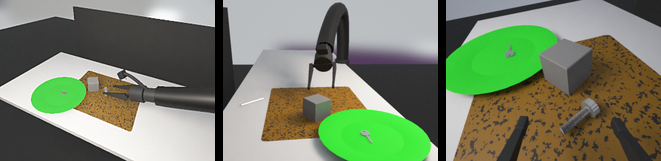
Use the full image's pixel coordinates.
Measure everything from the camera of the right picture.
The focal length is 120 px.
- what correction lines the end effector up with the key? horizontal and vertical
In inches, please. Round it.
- left 5 in / up 1 in
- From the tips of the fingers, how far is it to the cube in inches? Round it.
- 3 in
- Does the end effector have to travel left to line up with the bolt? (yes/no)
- no
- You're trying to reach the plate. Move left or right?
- left
